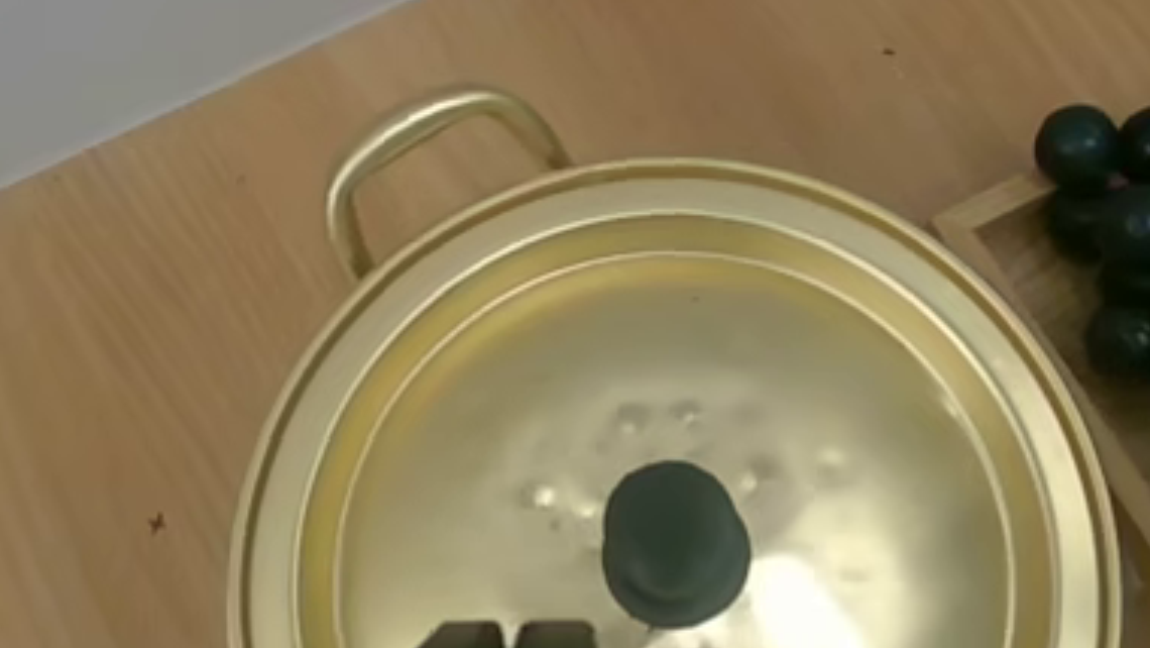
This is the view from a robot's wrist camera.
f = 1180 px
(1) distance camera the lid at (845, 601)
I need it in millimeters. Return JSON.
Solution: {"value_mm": 224}
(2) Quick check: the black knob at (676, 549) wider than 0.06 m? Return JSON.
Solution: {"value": false}
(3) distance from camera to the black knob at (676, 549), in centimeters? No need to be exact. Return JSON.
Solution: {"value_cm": 20}
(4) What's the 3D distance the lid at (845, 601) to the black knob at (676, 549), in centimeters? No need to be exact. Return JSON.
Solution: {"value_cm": 4}
